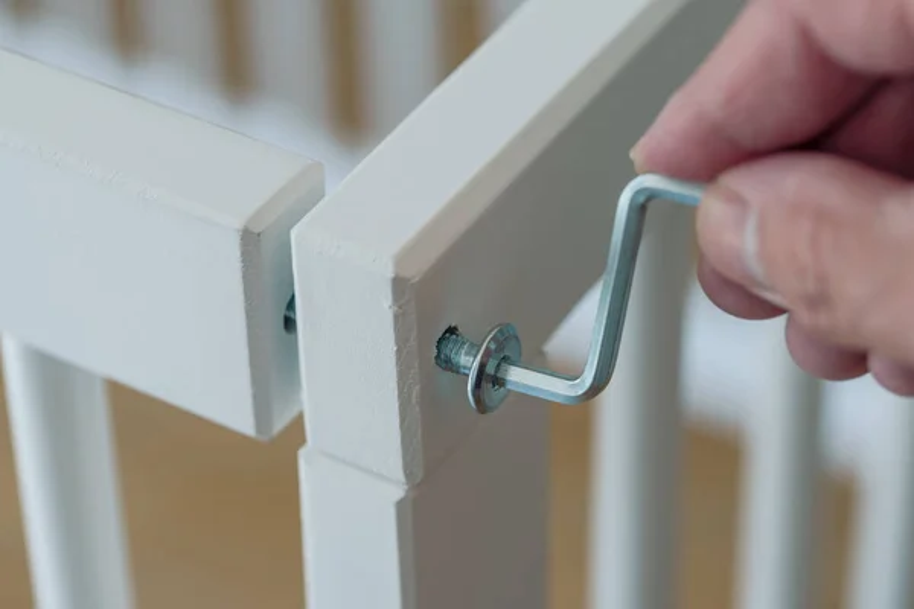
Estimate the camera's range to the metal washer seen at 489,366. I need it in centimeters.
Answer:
35.0
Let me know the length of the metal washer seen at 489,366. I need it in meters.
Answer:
0.014
